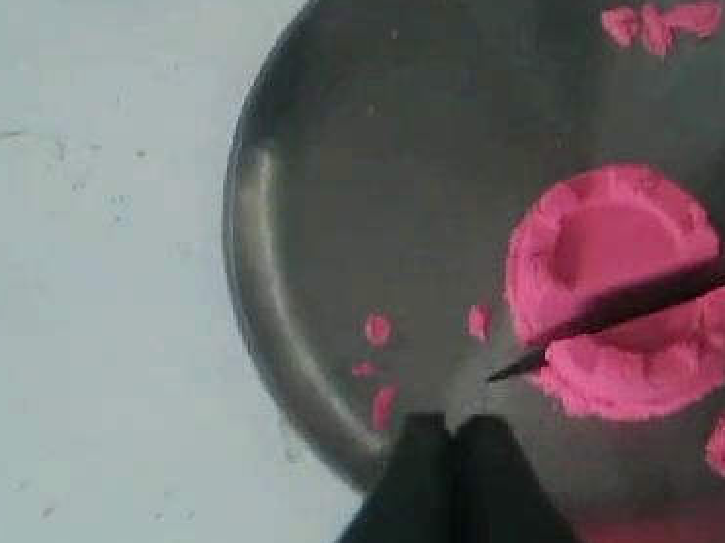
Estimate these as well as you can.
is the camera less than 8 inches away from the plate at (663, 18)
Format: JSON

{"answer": false}

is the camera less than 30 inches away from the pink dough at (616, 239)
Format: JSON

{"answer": true}

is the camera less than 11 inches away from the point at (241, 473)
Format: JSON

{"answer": false}

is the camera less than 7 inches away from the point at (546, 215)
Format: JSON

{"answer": false}

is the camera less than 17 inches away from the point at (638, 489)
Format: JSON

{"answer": true}

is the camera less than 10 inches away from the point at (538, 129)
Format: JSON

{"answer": false}

